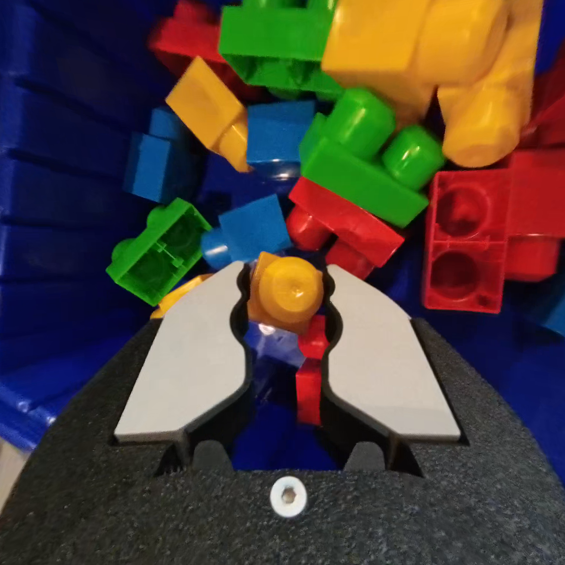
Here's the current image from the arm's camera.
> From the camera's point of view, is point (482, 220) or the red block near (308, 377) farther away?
The red block near (308, 377).
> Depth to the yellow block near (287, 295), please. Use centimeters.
12 centimeters.
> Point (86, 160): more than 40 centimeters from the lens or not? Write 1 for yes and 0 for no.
0
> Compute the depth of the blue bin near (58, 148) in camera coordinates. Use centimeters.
16 centimeters.
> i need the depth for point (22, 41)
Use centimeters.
14 centimeters.
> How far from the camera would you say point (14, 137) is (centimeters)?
14 centimeters.
